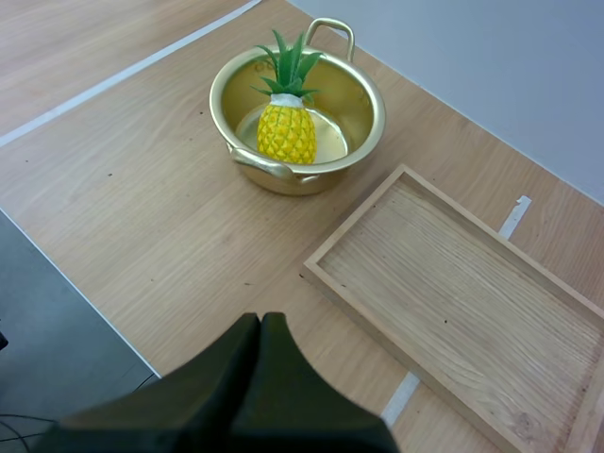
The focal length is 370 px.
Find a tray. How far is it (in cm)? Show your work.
Position in the image: (453, 284)
Edges: (357, 212), (584, 408)
Apparent size = √((584 - 357)² + (408 - 212)²) = 300 px
True size ≈ 25.3 cm
Depth = focal length × true size / apparent size = 370 × 25.3 / 300 = 31.2 cm
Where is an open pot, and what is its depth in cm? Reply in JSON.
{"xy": [321, 178], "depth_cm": 34.0}
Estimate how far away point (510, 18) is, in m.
0.364
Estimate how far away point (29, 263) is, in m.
1.048
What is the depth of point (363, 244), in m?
0.352
